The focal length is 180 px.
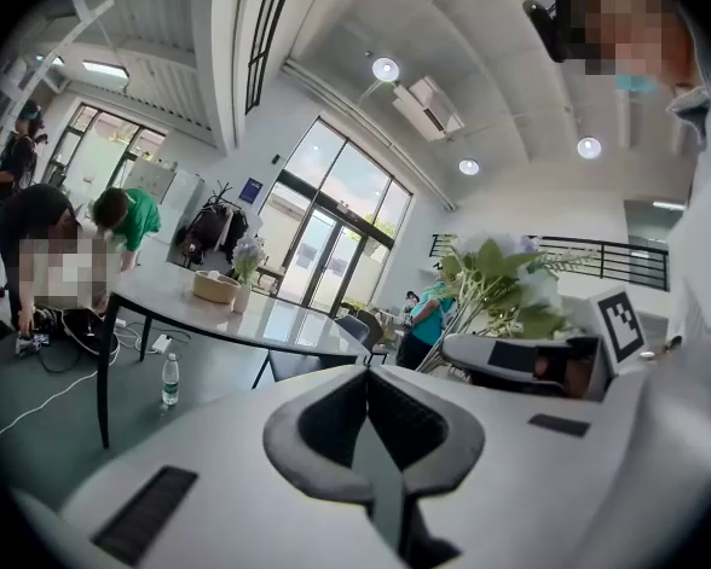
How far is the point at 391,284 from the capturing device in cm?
510.6

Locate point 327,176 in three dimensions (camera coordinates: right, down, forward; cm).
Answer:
(-70.1, -256.4, 393.8)

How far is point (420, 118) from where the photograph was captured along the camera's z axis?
3.094 m

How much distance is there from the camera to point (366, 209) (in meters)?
4.599

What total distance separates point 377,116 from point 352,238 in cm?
326.3

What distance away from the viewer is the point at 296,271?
13.386 ft

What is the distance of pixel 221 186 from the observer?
2761mm

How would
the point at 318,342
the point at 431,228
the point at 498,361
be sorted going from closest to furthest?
the point at 498,361 < the point at 318,342 < the point at 431,228

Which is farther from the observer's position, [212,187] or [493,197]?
[493,197]

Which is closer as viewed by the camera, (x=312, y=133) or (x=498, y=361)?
(x=498, y=361)

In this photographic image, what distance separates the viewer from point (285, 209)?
12.159 ft

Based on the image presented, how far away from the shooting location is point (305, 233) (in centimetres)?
402.2

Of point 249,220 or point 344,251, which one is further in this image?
point 344,251

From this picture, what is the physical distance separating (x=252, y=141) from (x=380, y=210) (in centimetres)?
351.0

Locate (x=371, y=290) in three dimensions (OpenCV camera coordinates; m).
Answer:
(0.459, 0.173, 5.120)

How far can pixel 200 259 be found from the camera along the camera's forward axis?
2.444 metres

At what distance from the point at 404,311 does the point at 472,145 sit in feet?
16.377

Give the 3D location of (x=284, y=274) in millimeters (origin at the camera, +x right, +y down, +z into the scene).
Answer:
(-1455, -192, 3636)

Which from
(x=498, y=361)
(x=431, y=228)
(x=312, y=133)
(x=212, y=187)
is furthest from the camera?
(x=431, y=228)

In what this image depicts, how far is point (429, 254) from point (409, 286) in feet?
4.348

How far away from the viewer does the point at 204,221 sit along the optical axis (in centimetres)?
239.4

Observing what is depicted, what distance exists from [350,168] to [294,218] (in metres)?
1.945

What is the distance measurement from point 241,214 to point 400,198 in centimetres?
427.4
